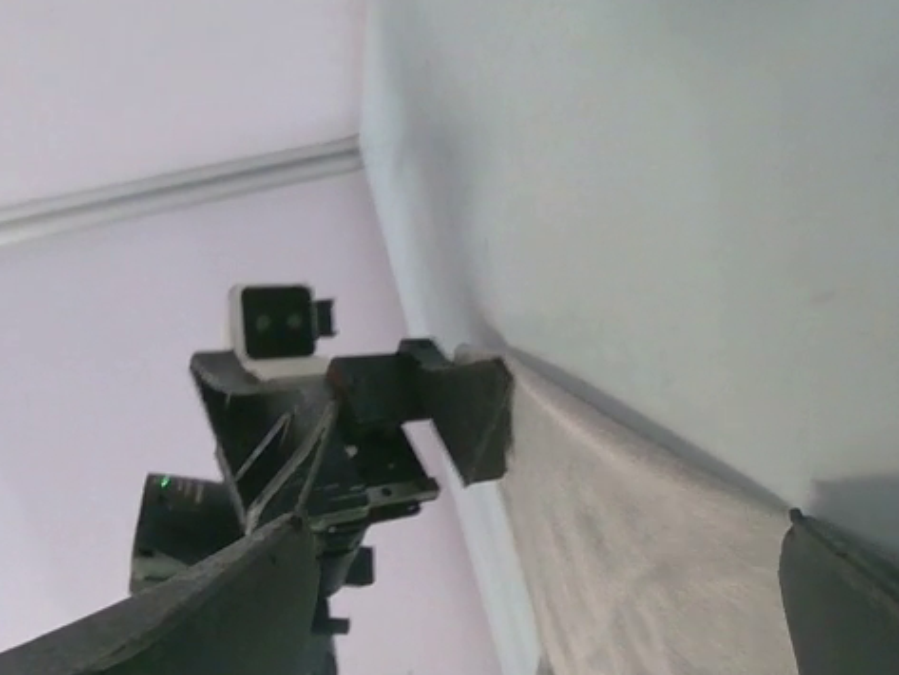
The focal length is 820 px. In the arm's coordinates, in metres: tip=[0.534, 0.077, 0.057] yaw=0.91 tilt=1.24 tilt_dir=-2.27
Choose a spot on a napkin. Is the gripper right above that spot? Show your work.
Napkin: at (658, 620)
Spot straight below the gripper: (762, 462)
Offset right in the image ~ -0.022 m
Offset up in the image ~ -0.105 m
Image right, in the arm's axes = (cos(yaw), sin(yaw)) = (cos(0.91), sin(0.91)) = (0.614, 0.790)
Image up, in the arm's axes = (-sin(yaw), cos(yaw)) = (-0.790, 0.614)
Move = offset right * image right + offset up * image up = -0.022 * (0.614, 0.790) + (-0.105) * (-0.790, 0.614) = (0.069, -0.082) m
Target = tip + move = (0.534, 0.077) + (0.069, -0.082) = (0.603, -0.005) m
Distance to move = sqrt(0.069**2 + (-0.082)**2) = 0.107 m
Lined up (within 0.02 m)? 0.107 >= 0.02, so no
